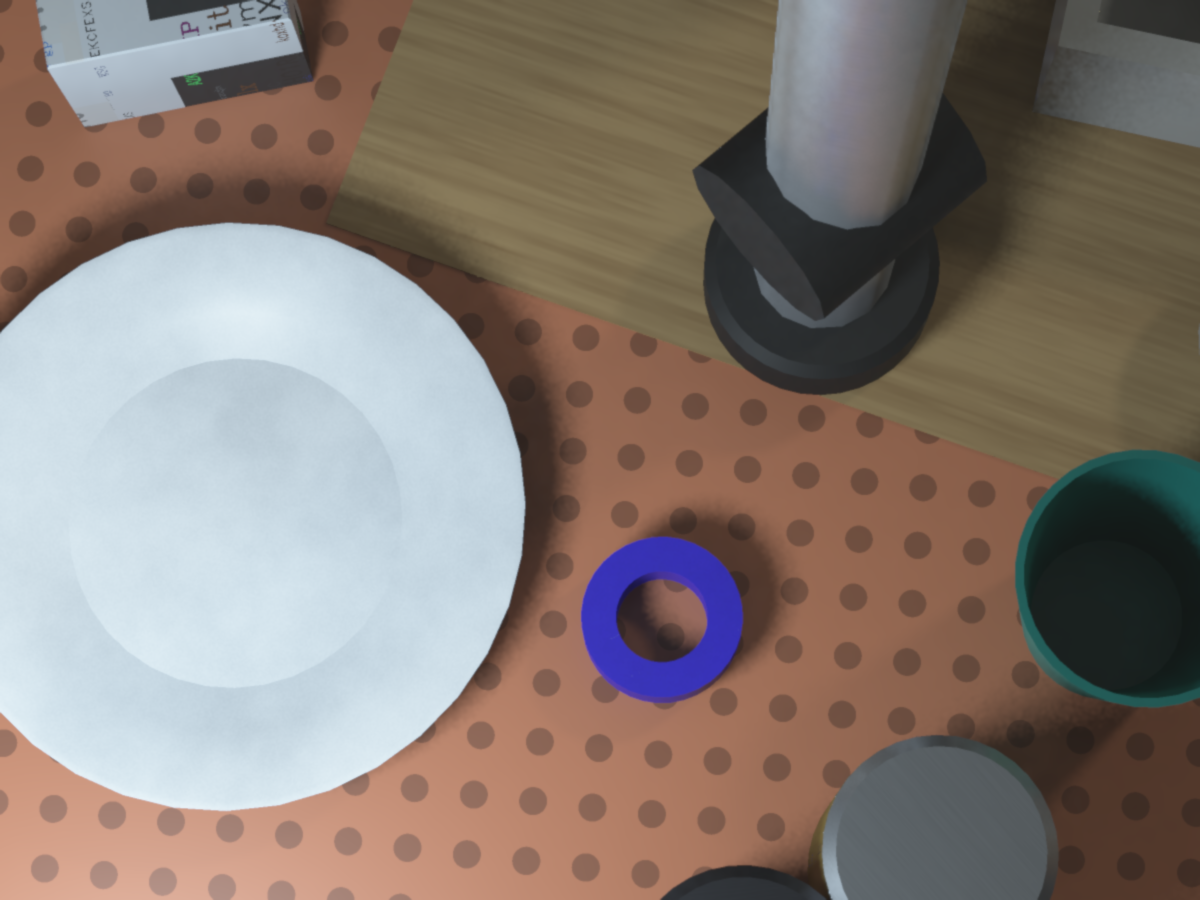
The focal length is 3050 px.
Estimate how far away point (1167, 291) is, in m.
1.097
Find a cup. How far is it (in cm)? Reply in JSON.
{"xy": [1116, 579], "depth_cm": 107.5}
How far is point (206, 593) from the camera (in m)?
1.081
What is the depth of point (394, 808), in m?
1.069
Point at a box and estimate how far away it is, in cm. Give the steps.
Position in the image: (169, 52)
Opposite edges: (47, 66), (301, 18)
Size in pixels = sqrt((301 - 47)^2 + (66 - 18)^2) = 258 px
Actual size: about 9.0 cm
Distance = focal length * actual size / size in pixels = 3050 * 9.0 / 258 = 106.4 cm
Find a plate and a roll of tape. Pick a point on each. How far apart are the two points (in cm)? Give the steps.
Plate: at (245, 516), depth: about 108.6 cm
Roll of tape: at (639, 571), depth: about 106.4 cm
Difference across the image: about 14.1 cm
Depth difference = 108.6 - 106.4 = 2.2 cm
Straight-line distance = sqrt(difference across the image^2 + depth difference^2) = sqrt(14.1^2 + 2.2^2) = 14.3 cm
